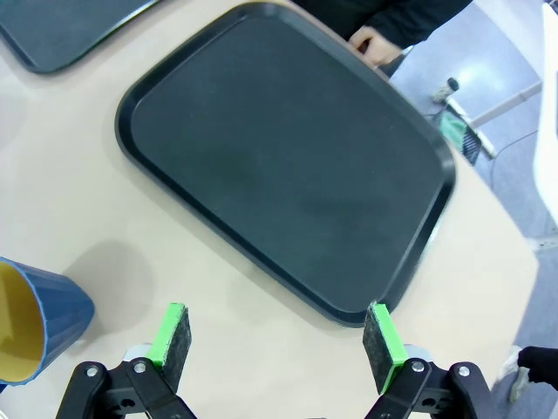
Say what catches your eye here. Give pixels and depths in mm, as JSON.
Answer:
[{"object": "mug", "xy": [34, 319], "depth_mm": 203}]

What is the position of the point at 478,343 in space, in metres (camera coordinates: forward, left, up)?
(0.341, -0.267, -0.172)

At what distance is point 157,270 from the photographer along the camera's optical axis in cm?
26.3

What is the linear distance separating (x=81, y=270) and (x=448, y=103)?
175.8 cm

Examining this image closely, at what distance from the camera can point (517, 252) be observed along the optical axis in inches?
15.20

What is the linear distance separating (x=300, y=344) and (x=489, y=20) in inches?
123.25

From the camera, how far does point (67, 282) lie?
8.44 inches

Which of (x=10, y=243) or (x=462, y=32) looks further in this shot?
(x=462, y=32)

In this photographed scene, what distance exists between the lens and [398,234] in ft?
1.071

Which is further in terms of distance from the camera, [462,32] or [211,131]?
[462,32]

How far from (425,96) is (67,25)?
65.67 inches

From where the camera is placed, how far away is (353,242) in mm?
311

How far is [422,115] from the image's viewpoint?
0.354 meters

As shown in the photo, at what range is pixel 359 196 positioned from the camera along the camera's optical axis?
321 millimetres

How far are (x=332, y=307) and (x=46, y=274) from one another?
0.253 metres

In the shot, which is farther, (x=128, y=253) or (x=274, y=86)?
(x=274, y=86)

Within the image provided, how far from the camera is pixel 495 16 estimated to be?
201.6 cm

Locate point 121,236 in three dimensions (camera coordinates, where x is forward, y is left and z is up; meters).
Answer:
(0.260, 0.144, -0.019)
